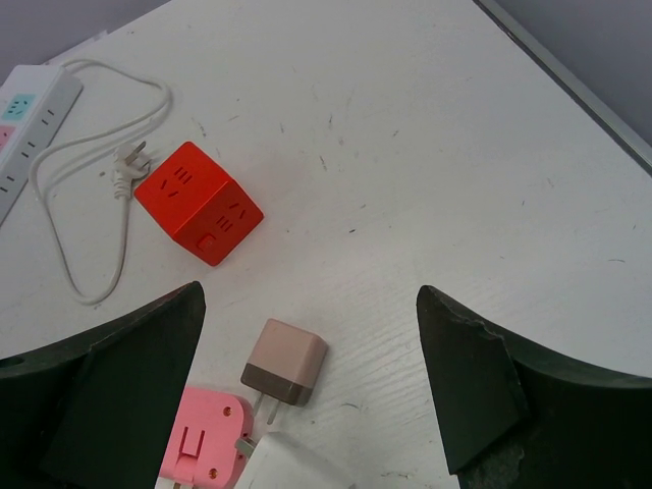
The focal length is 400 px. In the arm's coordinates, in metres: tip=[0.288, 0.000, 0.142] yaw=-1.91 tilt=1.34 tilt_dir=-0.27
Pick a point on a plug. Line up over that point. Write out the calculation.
Plug: pixel (286, 359)
Going straight down, the gripper lands at: (370, 356)
Error right in the picture ≈ -0.047 m
Error up in the picture ≈ -0.005 m
Picture right, in the arm's axes = (cos(yaw), sin(yaw)) = (cos(-1.91), sin(-1.91)) = (-0.333, -0.943)
Picture up, in the arm's axes = (-sin(yaw), cos(yaw)) = (0.943, -0.333)
Move = error right * picture right + error up * picture up = -0.047 * (-0.333, -0.943) + (-0.005) * (0.943, -0.333) = (0.011, 0.046) m
Target = tip + move = (0.288, 0.000) + (0.011, 0.046) = (0.299, 0.046) m
Length of the move = sqrt(0.011^2 + 0.046^2) = 0.047 m
Lined up to begin with (within 0.02 m)? 0.047 >= 0.02, so no
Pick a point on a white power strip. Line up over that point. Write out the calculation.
White power strip: pixel (39, 96)
Going straight down, the gripper lands at: (370, 356)
Error right in the picture ≈ -0.338 m
Error up in the picture ≈ 0.279 m
Picture right, in the arm's axes = (cos(yaw), sin(yaw)) = (cos(-1.91), sin(-1.91)) = (-0.333, -0.943)
Picture up, in the arm's axes = (-sin(yaw), cos(yaw)) = (0.943, -0.333)
Move = error right * picture right + error up * picture up = -0.338 * (-0.333, -0.943) + 0.279 * (0.943, -0.333) = (0.376, 0.226) m
Target = tip + move = (0.288, 0.000) + (0.376, 0.226) = (0.664, 0.226) m
Length of the move = sqrt(0.376^2 + 0.226^2) = 0.439 m
Lined up to begin with (within 0.02 m)? 0.439 >= 0.02, so no
